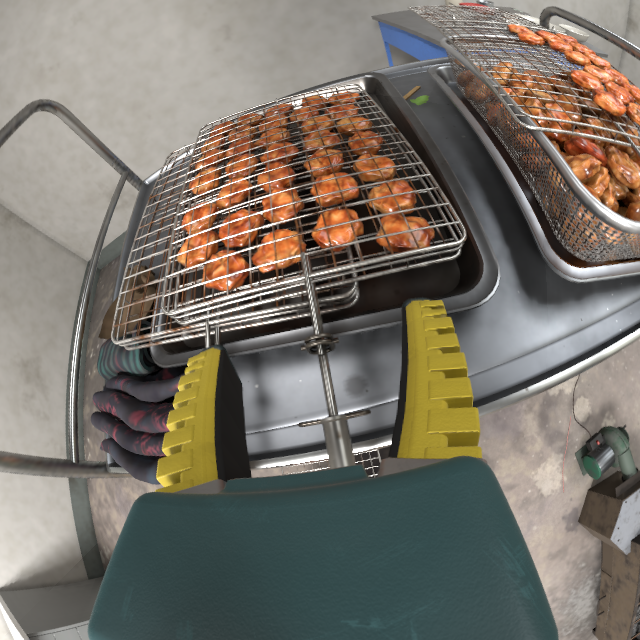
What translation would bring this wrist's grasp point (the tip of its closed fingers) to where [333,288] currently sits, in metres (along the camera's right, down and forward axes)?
(0.013, -0.041, 0.095)

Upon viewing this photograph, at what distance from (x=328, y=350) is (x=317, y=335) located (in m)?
0.018

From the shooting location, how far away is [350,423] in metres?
0.209

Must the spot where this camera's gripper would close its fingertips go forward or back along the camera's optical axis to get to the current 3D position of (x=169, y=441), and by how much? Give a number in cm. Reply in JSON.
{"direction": "back", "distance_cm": 6.0}

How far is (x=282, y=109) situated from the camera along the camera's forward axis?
0.324 m

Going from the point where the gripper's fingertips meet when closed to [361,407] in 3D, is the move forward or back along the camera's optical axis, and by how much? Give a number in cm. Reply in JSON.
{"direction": "forward", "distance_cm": 7.2}

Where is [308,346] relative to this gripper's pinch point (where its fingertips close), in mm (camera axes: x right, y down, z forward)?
(-5, 1, 33)

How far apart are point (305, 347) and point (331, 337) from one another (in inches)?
0.67

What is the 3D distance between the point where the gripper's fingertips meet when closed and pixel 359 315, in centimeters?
7.7

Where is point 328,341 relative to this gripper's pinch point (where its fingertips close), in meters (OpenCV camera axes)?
(0.007, -0.002, 0.032)

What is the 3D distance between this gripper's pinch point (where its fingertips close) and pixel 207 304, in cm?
10.6

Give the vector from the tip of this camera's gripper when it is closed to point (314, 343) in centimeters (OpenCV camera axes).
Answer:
(-0.1, -0.1, 3.1)

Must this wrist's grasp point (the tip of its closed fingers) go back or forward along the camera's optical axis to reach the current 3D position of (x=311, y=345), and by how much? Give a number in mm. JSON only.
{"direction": "forward", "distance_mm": 32}

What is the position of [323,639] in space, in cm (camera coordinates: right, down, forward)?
(0.0, 4.1, 2.1)

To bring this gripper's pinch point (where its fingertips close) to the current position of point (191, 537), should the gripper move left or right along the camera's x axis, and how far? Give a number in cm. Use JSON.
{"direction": "left", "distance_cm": 2.1}

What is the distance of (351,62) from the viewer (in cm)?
114.1

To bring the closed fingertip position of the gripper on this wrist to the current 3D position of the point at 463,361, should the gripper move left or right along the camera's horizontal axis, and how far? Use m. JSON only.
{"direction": "right", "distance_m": 0.046}

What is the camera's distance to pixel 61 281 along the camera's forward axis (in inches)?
65.54

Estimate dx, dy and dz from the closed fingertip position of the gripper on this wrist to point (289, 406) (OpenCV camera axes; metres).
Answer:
(-0.023, 0.056, 0.090)

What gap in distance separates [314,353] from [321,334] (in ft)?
0.062
